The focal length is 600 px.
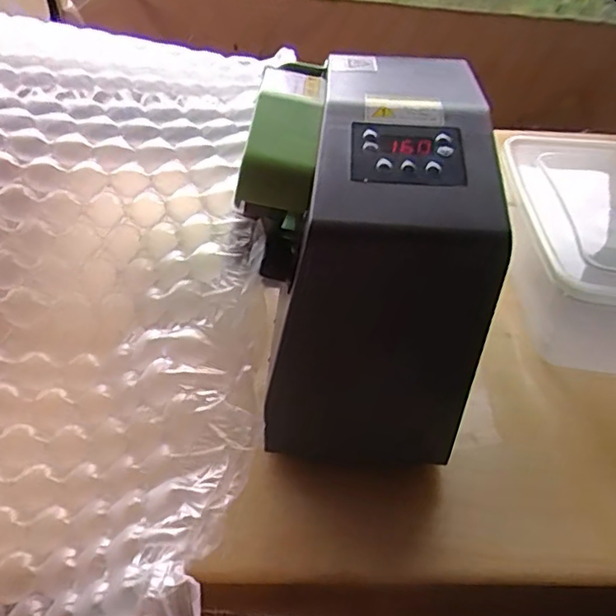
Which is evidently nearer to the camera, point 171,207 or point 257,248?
point 257,248

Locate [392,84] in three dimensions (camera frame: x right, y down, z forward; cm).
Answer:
(7.3, -19.3, 51.9)

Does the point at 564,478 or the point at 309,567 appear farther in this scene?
the point at 564,478

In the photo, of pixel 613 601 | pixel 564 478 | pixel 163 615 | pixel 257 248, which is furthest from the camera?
pixel 564 478

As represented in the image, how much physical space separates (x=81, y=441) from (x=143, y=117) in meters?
0.31

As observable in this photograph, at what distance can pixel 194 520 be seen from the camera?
13.46 inches

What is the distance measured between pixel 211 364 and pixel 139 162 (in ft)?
0.71

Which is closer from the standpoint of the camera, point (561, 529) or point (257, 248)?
point (257, 248)

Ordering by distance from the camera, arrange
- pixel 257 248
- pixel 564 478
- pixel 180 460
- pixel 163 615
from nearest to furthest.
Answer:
pixel 163 615 < pixel 180 460 < pixel 257 248 < pixel 564 478

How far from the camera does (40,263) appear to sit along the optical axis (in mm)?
497

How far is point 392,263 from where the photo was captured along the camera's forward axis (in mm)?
399

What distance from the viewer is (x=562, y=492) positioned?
1.806 feet

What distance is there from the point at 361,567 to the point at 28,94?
0.53 metres

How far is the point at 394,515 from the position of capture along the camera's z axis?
0.51 metres

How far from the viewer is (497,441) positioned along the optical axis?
591 millimetres

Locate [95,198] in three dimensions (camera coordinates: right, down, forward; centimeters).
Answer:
(-18.2, -9.3, 51.4)

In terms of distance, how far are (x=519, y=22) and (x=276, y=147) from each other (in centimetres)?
135.0

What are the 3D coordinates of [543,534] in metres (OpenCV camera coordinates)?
(0.201, 0.193, 0.510)

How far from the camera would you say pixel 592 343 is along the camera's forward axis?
0.65 meters

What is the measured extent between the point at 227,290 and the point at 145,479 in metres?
0.14

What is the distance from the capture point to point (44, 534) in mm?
408

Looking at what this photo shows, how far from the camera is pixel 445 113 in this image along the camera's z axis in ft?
1.55

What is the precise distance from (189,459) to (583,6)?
2621 millimetres
